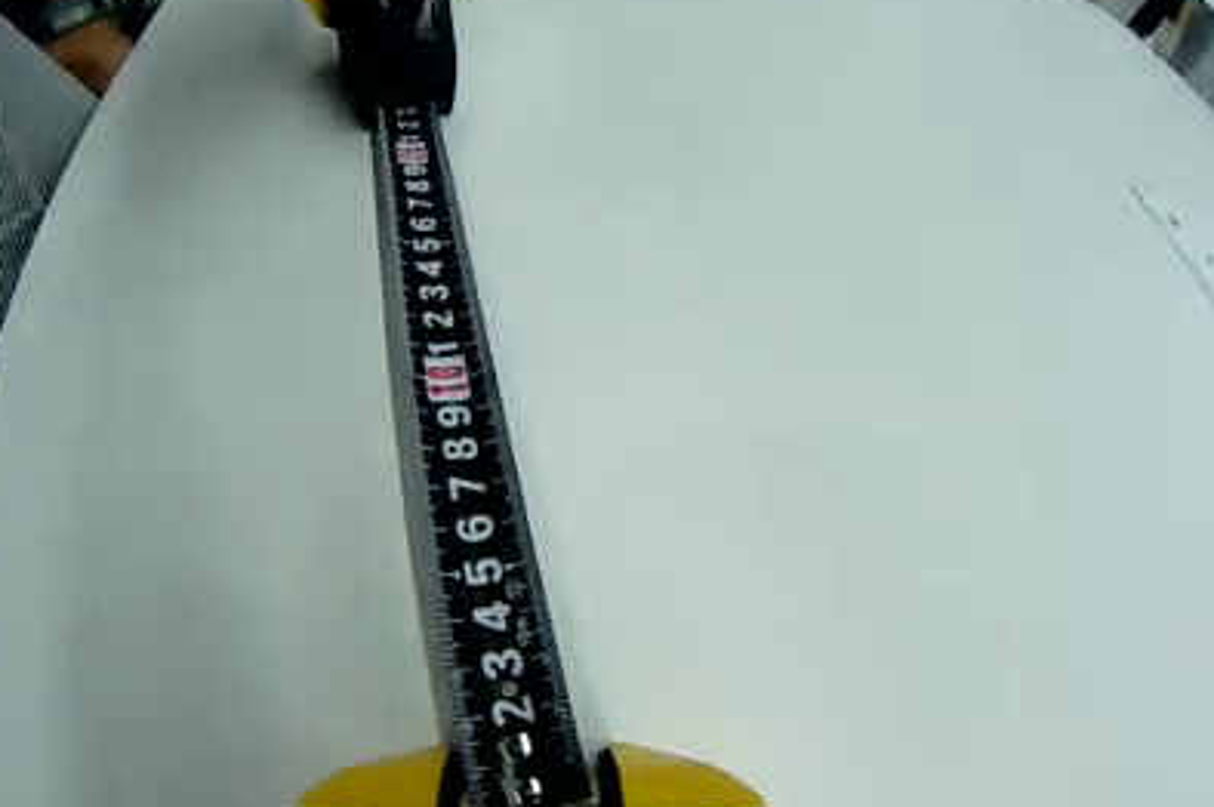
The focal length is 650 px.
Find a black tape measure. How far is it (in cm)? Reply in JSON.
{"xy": [497, 660], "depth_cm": 12.5}
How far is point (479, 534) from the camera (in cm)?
14.0
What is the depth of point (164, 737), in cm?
12.6
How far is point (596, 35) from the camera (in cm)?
27.3
